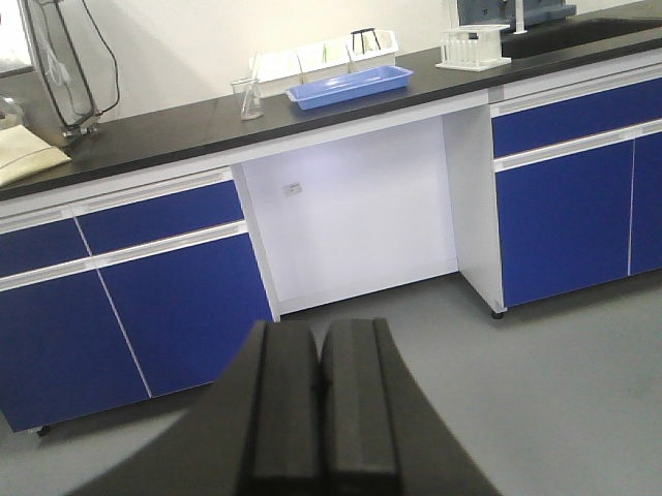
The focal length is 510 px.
[request] How far is pixel (x=100, y=216) from me, looking through this camera, in metres?
[reply] 1.23 m.
[request] What distance is there between pixel (x=338, y=120) and pixel (x=559, y=324), in metres?
[reply] About 0.90 m, straight-line.
[request] What's the distance from my viewpoint to pixel (x=245, y=216), in metres?
[reply] Pixel (x=245, y=216) sits about 1.30 m away.
